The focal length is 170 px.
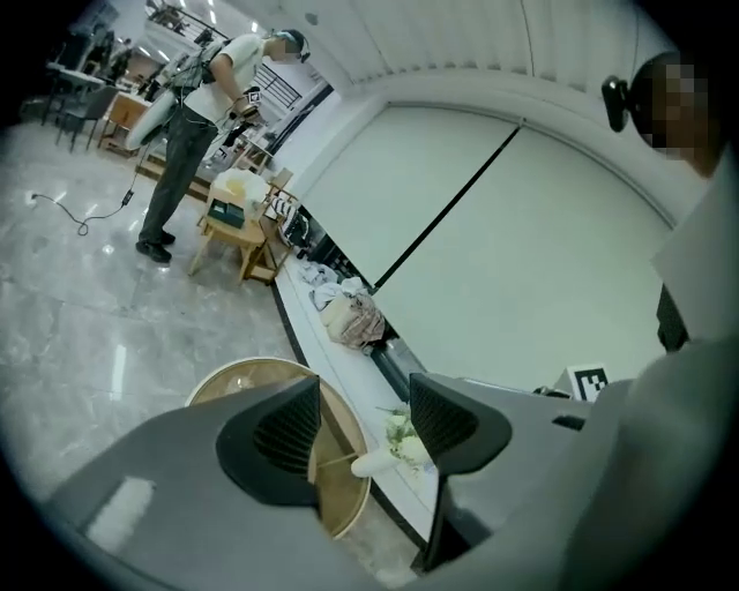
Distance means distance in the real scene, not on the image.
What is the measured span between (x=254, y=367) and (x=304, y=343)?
0.688 metres

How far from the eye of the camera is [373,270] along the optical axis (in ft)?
4.176

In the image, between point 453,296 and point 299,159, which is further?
point 299,159

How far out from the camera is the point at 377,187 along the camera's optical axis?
4.743ft

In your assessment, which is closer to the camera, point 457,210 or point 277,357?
point 457,210

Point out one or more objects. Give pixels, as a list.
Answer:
- vase (378, 463)

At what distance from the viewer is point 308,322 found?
4.056 ft

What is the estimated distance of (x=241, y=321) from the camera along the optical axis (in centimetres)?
111.6

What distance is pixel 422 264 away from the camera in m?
1.097

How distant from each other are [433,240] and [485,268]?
14.64 inches

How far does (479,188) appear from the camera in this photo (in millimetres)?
962

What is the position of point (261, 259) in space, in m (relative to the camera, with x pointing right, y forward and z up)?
(-1.212, 1.772, 0.366)

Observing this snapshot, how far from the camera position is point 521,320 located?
0.731m

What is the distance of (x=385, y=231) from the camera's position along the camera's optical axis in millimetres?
1295

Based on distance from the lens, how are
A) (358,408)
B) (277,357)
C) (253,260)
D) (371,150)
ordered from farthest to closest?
(371,150)
(253,260)
(277,357)
(358,408)

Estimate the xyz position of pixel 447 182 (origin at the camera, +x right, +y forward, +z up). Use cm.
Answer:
(57.4, 109.3, 79.7)

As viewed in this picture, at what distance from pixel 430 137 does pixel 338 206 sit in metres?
1.108

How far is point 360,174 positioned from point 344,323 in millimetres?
1523
